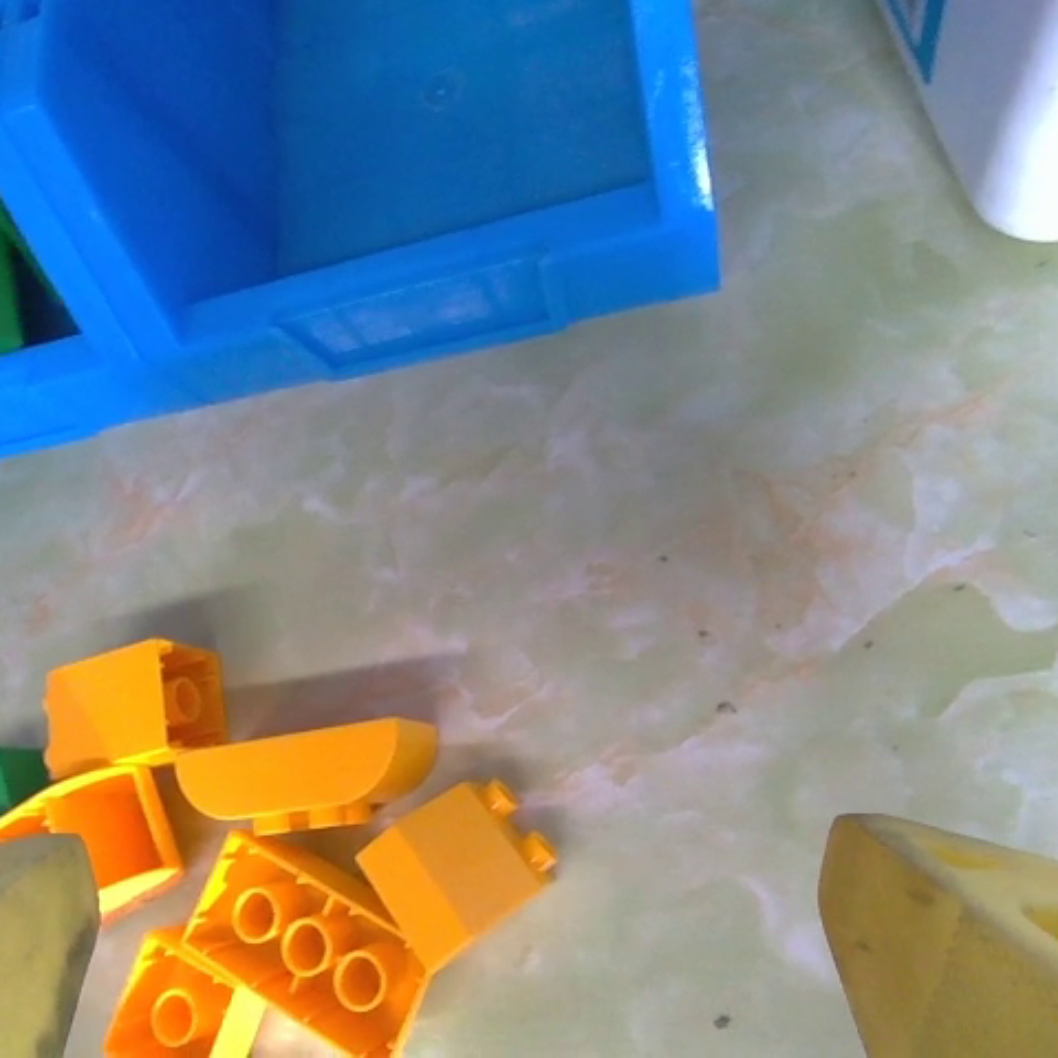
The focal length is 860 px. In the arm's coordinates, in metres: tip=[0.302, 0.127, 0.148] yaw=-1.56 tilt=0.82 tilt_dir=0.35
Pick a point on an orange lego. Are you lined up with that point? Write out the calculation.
Orange lego: at (450, 869)
Where the gripper would land if it went straight down: (638, 840)
Offset right in the image ≈ -0.040 m
Offset up in the image ≈ -0.006 m
Image right, in the arm's axes = (cos(yaw), sin(yaw)) = (cos(-1.56), sin(-1.56)) = (0.011, -1.000)
Image up, in the arm's axes = (-sin(yaw), cos(yaw)) = (1.000, 0.011)
Move = offset right × image right + offset up × image up = -0.040 × (0.011, -1.000) + (-0.006) × (1.000, 0.011) = (-0.006, 0.040) m
Target = tip + move = (0.302, 0.127) + (-0.006, 0.040) = (0.296, 0.167) m
Distance to move = √((-0.006)² + 0.040²) = 0.040 m
Lined up (within 0.02 m)? 0.040 ≥ 0.02, so no
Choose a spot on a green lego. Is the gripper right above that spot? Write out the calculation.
Green lego: at (5, 776)
Where the gripper would land if it went straight down: (638, 840)
Offset right in the image ≈ -0.184 m
Offset up in the image ≈ 0.020 m
Image right, in the arm's axes = (cos(yaw), sin(yaw)) = (cos(-1.56), sin(-1.56)) = (0.011, -1.000)
Image up, in the arm's axes = (-sin(yaw), cos(yaw)) = (1.000, 0.011)
Move = offset right × image right + offset up × image up = -0.184 × (0.011, -1.000) + 0.020 × (1.000, 0.011) = (0.018, 0.184) m
Target = tip + move = (0.302, 0.127) + (0.018, 0.184) = (0.320, 0.311) m
Distance to move = √(0.018² + 0.184²) = 0.185 m
Lined up (within 0.02 m)? 0.185 ≥ 0.02, so no
